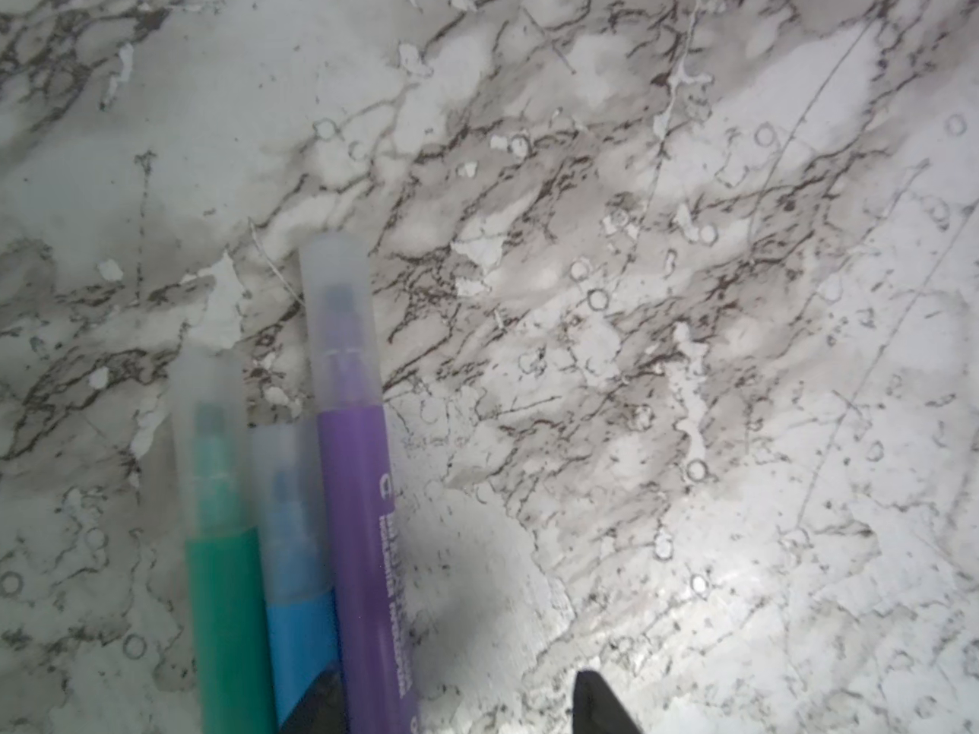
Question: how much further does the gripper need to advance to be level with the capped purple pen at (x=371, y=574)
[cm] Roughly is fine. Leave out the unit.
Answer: 2

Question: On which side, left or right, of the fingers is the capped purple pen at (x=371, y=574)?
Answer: left

